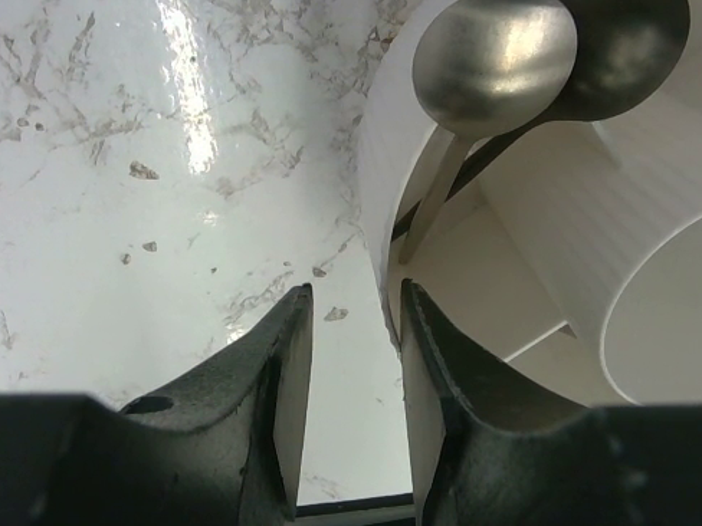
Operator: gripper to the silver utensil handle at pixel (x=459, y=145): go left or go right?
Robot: Right.
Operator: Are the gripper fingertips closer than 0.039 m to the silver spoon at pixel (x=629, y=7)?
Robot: no
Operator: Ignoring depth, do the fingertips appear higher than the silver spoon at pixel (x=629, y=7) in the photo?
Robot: No.
